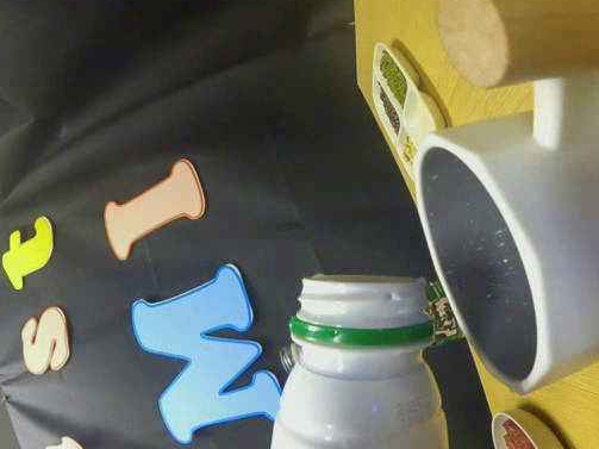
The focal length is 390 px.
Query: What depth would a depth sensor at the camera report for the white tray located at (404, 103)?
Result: 43.2 cm.
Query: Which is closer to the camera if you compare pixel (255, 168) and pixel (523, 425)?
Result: Pixel (523, 425).
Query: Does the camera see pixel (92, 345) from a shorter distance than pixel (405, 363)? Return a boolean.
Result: False
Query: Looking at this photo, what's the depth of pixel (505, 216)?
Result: 7.3 cm.
